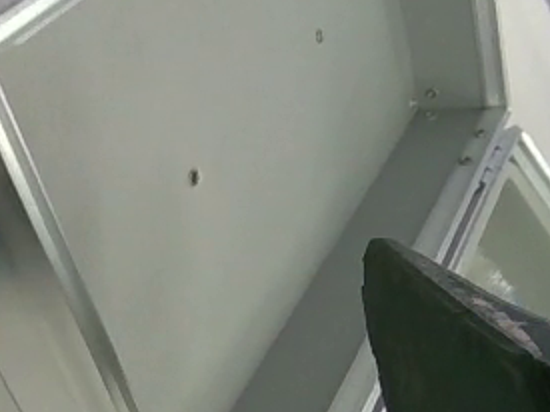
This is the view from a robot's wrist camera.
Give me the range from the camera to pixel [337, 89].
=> roughly 279 mm
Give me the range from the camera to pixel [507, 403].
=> roughly 97 mm
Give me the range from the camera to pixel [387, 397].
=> roughly 141 mm
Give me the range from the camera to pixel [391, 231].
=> roughly 286 mm
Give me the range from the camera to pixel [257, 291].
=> roughly 239 mm
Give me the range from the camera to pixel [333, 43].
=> roughly 275 mm
